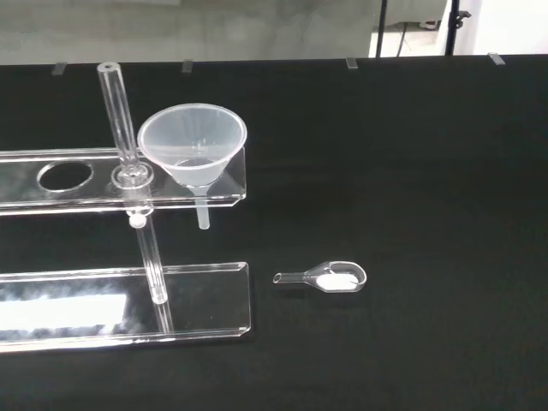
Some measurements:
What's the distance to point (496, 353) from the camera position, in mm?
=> 545 millimeters
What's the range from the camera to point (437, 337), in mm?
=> 556 millimeters
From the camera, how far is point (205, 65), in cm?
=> 98.3 centimeters
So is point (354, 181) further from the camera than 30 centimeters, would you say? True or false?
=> true
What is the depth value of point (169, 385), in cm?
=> 51.2 centimeters
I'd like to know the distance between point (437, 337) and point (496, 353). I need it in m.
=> 0.059 meters
